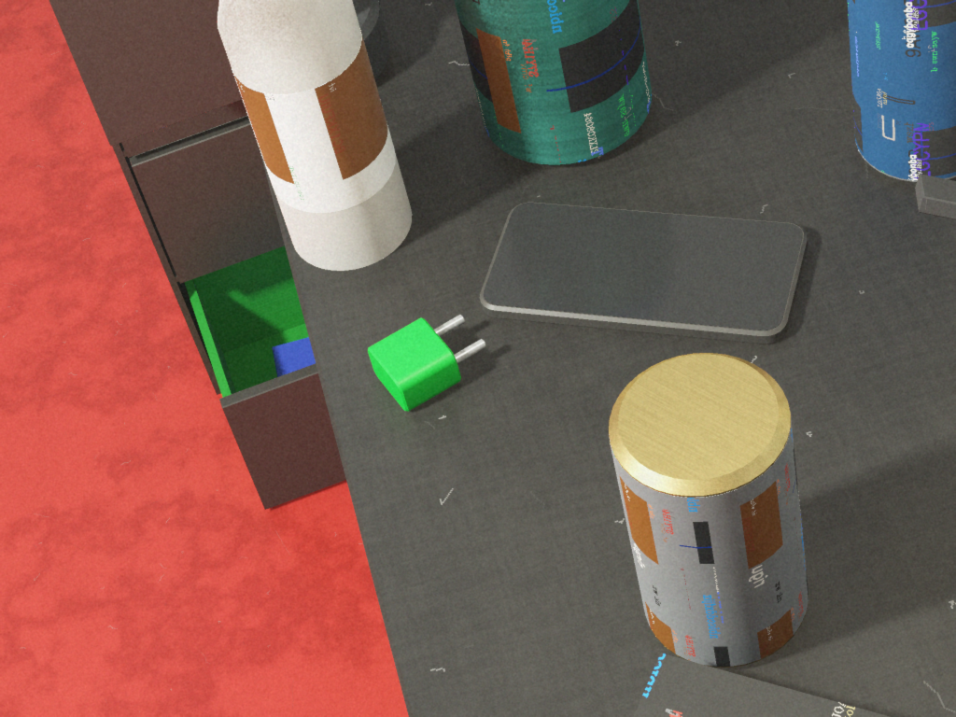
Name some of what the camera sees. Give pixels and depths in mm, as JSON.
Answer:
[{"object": "charger", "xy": [419, 361], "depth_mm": 945}]

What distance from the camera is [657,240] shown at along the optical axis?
98.5cm

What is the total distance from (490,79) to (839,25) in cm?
19.0

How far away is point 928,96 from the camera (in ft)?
3.098

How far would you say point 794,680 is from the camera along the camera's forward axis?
0.832 meters

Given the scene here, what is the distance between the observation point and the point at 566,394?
37.23 inches

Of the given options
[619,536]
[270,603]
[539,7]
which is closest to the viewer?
[619,536]

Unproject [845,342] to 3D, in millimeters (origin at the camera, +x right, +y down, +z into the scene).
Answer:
(162, -7, 937)

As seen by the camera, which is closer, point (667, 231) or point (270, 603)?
point (667, 231)

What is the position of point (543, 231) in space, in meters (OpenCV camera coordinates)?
(0.031, -0.060, 1.001)

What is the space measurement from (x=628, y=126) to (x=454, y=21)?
0.142 metres

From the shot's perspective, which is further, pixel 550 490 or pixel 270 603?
pixel 270 603

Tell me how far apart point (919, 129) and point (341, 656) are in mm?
1008

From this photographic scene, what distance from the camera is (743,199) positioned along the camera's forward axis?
3.293 feet

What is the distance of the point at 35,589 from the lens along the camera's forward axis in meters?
1.952

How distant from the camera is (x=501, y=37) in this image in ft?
3.203

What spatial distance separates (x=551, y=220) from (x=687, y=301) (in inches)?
3.37

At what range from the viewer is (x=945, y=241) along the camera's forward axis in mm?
965
